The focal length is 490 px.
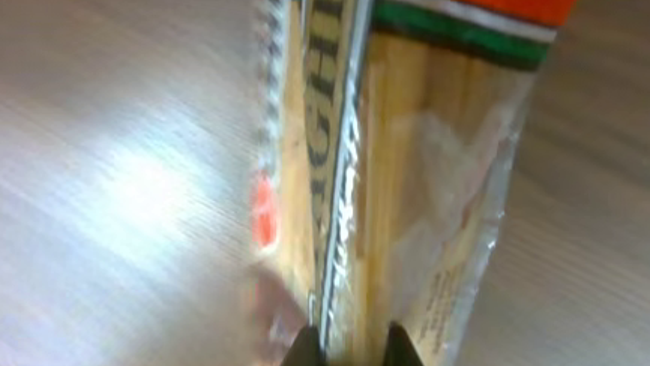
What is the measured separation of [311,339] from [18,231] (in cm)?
20.8

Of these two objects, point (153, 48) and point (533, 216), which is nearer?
point (533, 216)

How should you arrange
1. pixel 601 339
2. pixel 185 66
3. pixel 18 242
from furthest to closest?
pixel 18 242, pixel 185 66, pixel 601 339

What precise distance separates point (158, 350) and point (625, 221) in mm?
188

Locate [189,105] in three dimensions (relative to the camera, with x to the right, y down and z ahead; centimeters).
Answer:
(-4.5, -2.6, 16.7)

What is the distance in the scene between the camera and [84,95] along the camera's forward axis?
18.9cm

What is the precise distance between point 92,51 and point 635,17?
17.2 centimetres

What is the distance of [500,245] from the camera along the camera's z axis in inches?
5.20

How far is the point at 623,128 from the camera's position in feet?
0.361

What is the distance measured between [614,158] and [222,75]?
0.115 meters

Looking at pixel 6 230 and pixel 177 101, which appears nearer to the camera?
pixel 177 101

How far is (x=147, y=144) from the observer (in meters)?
0.181

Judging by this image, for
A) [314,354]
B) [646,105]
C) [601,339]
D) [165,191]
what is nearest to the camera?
[314,354]

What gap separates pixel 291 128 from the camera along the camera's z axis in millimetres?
143

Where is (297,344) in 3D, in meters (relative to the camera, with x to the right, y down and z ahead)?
(-0.004, 0.027, 0.084)

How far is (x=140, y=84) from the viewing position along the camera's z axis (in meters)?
0.174

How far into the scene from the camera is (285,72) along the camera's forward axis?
14.1 centimetres

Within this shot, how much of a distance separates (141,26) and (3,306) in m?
0.189

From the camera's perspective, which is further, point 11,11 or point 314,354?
point 11,11

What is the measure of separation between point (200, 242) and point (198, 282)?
0.018 meters

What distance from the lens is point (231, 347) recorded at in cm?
19.4

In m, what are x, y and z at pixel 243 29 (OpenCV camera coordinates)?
(-0.024, -0.047, 0.148)

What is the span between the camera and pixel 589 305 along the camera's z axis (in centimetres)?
12.6
